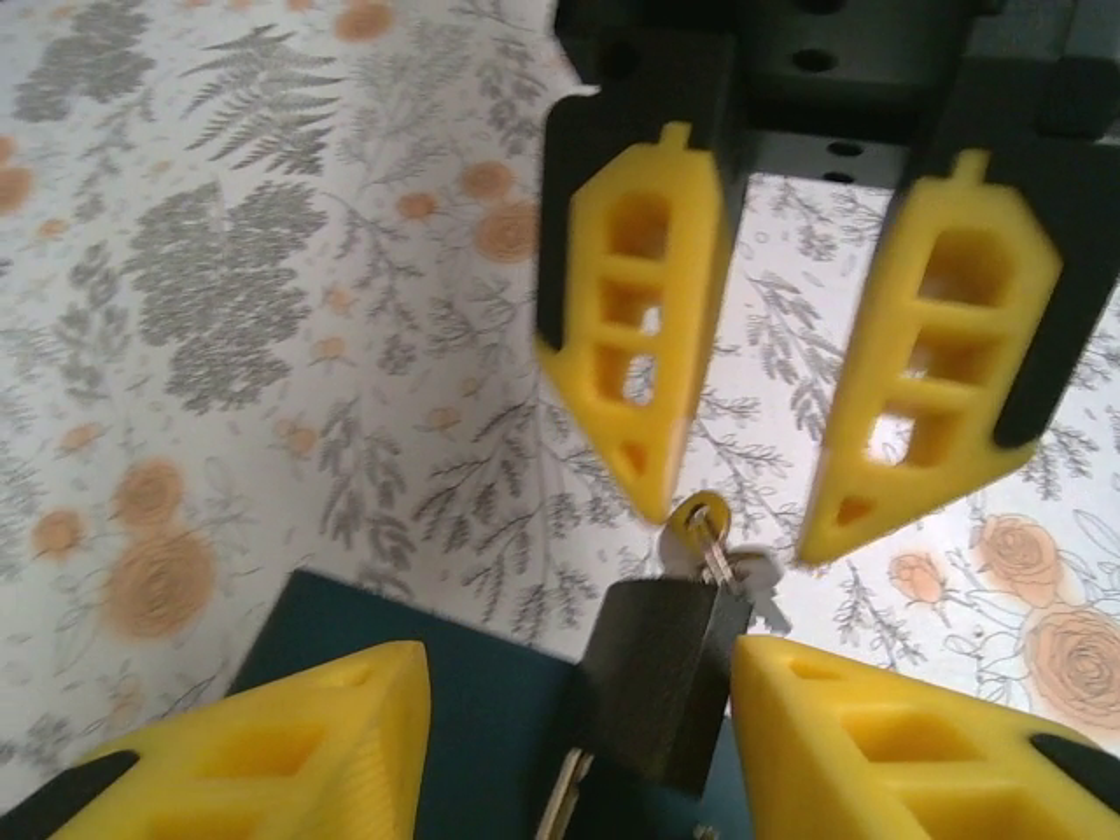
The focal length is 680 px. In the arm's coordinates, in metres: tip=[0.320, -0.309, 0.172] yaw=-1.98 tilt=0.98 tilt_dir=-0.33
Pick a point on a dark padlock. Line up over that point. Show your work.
Dark padlock: pixel (651, 672)
Spot straight below the gripper: (590, 686)
Gap right in the image ~ 0.009 m
Gap up in the image ~ 0.001 m
Image right, in the arm's axes = (cos(yaw), sin(yaw)) = (cos(-1.98), sin(-1.98)) = (-0.398, -0.917)
Image up, in the arm's axes = (-sin(yaw), cos(yaw)) = (0.917, -0.398)
Move = gap right * image right + gap up * image up = 0.009 * (-0.398, -0.917) + 0.001 * (0.917, -0.398) = (-0.003, -0.009) m
Target = tip + move = (0.320, -0.309) + (-0.003, -0.009) = (0.317, -0.318) m
Length of the move = sqrt((-0.003)**2 + (-0.009)**2) = 0.009 m
Lined up to begin with (within 0.02 m)? 0.009 < 0.02, so yes
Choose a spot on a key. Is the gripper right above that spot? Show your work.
Key: pixel (704, 522)
Spot straight below the gripper: (590, 686)
Gap right in the image ~ 0.020 m
Gap up in the image ~ 0.027 m
Image right, in the arm's axes = (cos(yaw), sin(yaw)) = (cos(-1.98), sin(-1.98)) = (-0.398, -0.917)
Image up, in the arm's axes = (-sin(yaw), cos(yaw)) = (0.917, -0.398)
Move = gap right * image right + gap up * image up = 0.020 * (-0.398, -0.917) + 0.027 * (0.917, -0.398) = (0.017, -0.029) m
Target = tip + move = (0.320, -0.309) + (0.017, -0.029) = (0.337, -0.338) m
Length of the move = sqrt(0.017**2 + (-0.029)**2) = 0.034 m
Lined up (within 0.02 m)? 0.034 >= 0.02, so no
